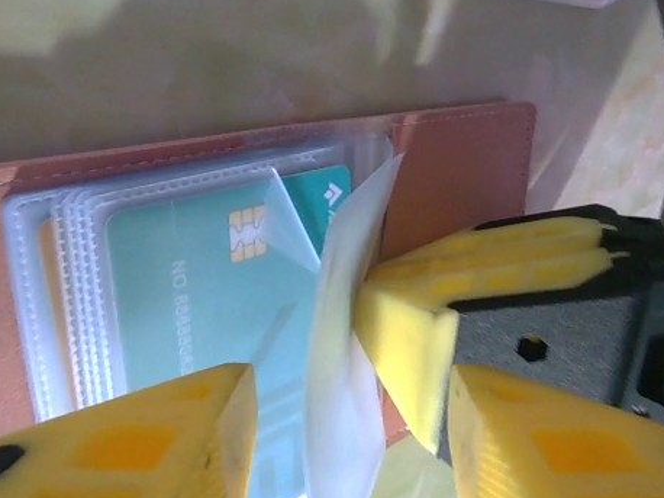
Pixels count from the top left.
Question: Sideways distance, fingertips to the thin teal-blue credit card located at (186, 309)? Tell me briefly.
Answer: 3.3 cm left, approximately.

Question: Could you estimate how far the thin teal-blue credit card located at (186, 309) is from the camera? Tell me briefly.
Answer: Approximately 11.3 cm.

